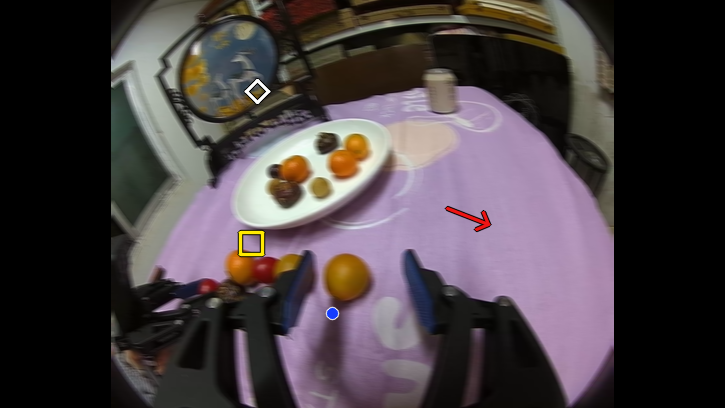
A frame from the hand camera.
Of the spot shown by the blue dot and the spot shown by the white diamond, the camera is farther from the spot shown by the white diamond.
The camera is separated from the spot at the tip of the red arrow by 6 inches.
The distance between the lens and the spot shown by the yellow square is 9 inches.
